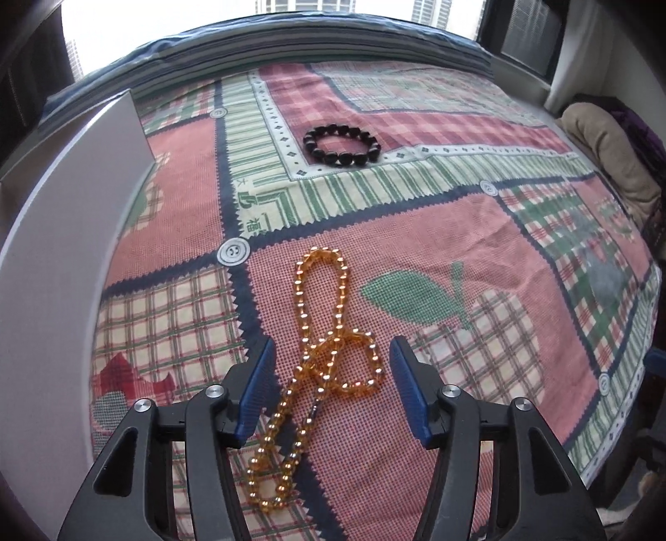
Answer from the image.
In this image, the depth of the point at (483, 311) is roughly 151 mm.
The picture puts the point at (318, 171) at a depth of 211 mm.
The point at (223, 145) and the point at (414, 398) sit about 276 mm from each other.
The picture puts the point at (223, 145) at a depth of 231 mm.
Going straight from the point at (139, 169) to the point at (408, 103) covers 365 mm.
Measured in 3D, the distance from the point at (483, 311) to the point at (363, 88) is 371 mm.
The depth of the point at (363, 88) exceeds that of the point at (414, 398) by 248 mm.
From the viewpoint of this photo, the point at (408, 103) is 309 mm away.
